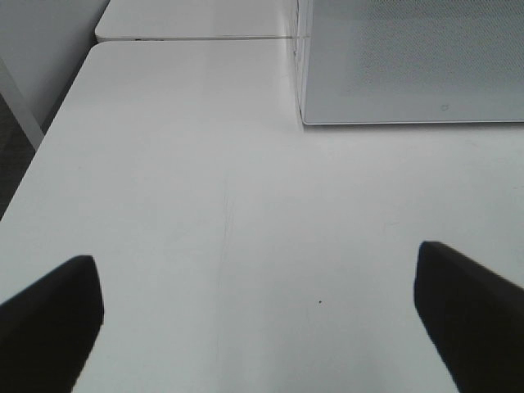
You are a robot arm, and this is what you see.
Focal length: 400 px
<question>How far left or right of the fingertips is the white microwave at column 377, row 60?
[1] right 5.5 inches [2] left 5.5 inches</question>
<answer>[1]</answer>
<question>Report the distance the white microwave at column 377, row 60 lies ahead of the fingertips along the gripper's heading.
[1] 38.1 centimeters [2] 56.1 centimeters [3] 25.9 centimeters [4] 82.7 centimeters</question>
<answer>[1]</answer>
